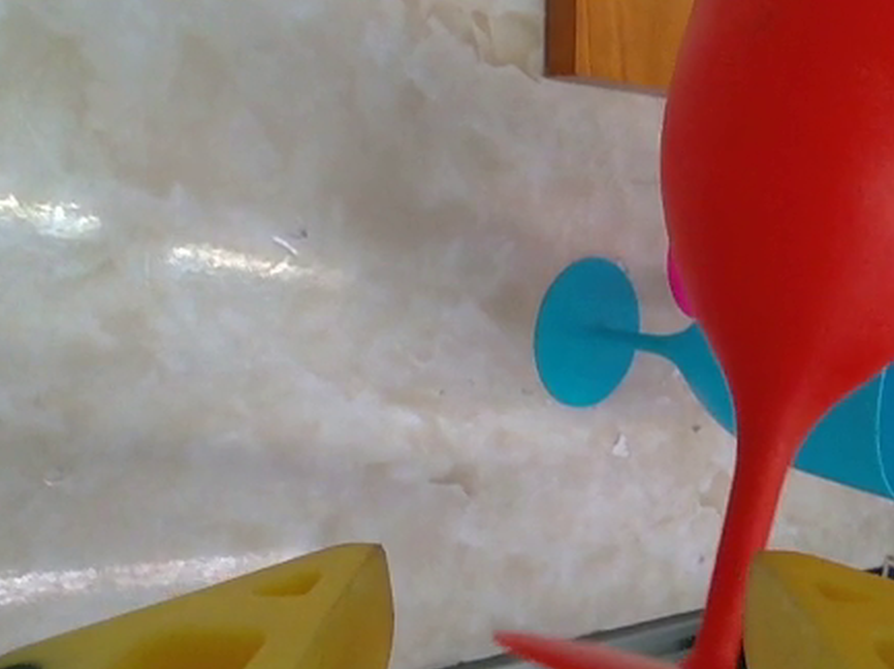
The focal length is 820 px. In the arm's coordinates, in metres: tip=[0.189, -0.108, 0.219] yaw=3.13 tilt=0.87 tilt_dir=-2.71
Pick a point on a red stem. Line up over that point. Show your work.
Red stem: at (762, 490)
Going straight down, the gripper lands at: (43, 345)
Gap right in the image ~ 0.063 m
Gap up in the image ~ -0.008 m
Image right, in the arm's axes = (cos(yaw), sin(yaw)) = (cos(3.13), sin(3.13)) = (-1.000, 0.012)
Image up, in the arm's axes = (-sin(yaw), cos(yaw)) = (-0.012, -1.000)
Move = gap right * image right + gap up * image up = 0.063 * (-1.000, 0.012) + (-0.008) * (-0.012, -1.000) = (-0.063, 0.009) m
Target = tip + move = (0.189, -0.108) + (-0.063, 0.009) = (0.126, -0.099) m
Distance to move = sqrt((-0.063)**2 + 0.009**2) = 0.064 m
Lined up before moving (within 0.02 m)? 0.064 >= 0.02, so no
